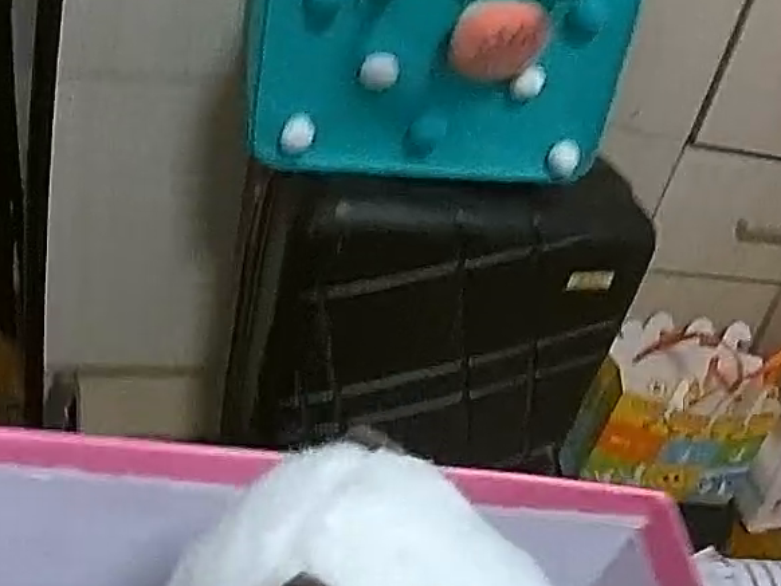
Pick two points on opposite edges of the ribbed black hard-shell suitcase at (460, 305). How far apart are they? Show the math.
True size ≈ 35.0 cm
Endpoints: (240, 282), (623, 323)
Apparent size = √((623 - 240)² + (323 - 282)²) = 385 px
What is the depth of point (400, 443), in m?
0.940
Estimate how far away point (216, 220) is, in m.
0.992
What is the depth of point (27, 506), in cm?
23.8
